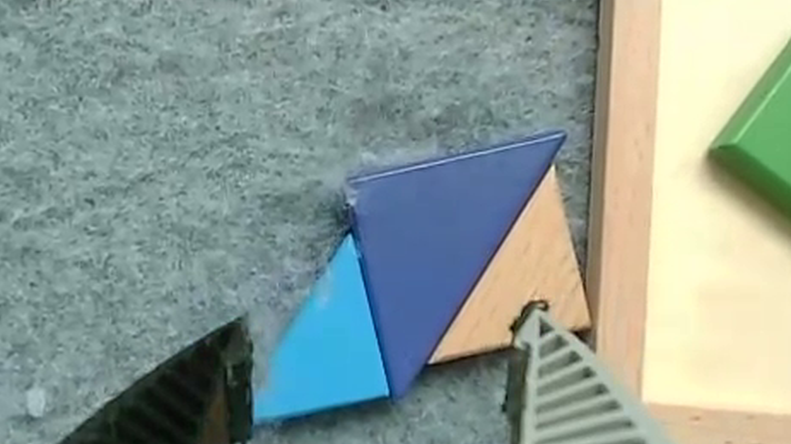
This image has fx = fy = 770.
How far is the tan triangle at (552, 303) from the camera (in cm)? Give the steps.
True size ~ 2.4 cm
Endpoints: (489, 263), (588, 326)
Size in pixels = sqrt((588 - 489)**2 + (326 - 263)**2) = 117 px
Distance from the camera = focal length * true size / size in pixels = 770 * 2.4 / 117 = 15.8 cm
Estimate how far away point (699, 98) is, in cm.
16.6
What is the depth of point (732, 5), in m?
0.167
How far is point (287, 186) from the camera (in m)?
0.169
